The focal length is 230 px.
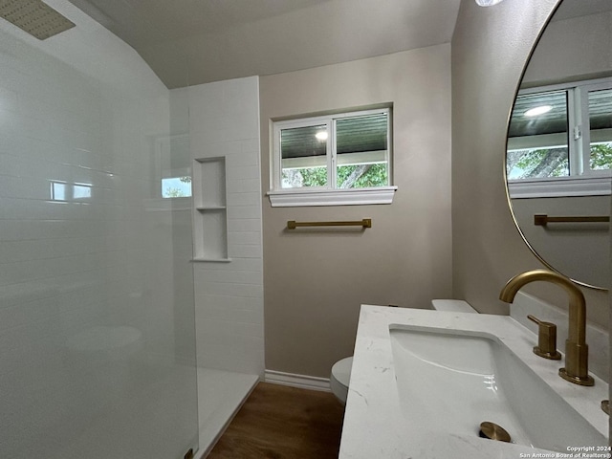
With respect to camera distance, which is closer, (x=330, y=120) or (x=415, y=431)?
(x=415, y=431)

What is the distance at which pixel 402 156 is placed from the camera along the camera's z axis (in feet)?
4.86

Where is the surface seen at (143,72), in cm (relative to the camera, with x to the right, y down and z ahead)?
(-101, -98, 142)

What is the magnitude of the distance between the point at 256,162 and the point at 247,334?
4.31ft

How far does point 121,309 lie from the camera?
1217 millimetres

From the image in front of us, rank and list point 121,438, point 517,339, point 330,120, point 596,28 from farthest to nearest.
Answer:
point 330,120 → point 121,438 → point 517,339 → point 596,28

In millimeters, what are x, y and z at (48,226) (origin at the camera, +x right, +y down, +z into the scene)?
(-1148, -15, 1018)

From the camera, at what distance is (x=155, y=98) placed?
143cm

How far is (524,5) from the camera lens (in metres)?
0.72

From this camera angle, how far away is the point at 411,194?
1.47 metres

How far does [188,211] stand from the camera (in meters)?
1.55

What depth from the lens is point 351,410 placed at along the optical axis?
1.29ft

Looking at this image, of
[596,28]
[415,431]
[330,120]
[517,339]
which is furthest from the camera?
[330,120]

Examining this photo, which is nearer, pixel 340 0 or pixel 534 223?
pixel 534 223

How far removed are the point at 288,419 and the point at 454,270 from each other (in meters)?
1.35

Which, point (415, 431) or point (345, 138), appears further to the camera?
point (345, 138)

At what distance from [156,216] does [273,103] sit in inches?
44.3

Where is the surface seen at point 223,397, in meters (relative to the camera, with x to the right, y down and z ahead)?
(-0.55, 1.11, 1.52)

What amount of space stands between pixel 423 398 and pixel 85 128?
70.2 inches

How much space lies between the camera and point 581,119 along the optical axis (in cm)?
50

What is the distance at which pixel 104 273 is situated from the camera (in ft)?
3.92

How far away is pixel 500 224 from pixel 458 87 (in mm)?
906

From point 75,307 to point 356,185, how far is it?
170 cm
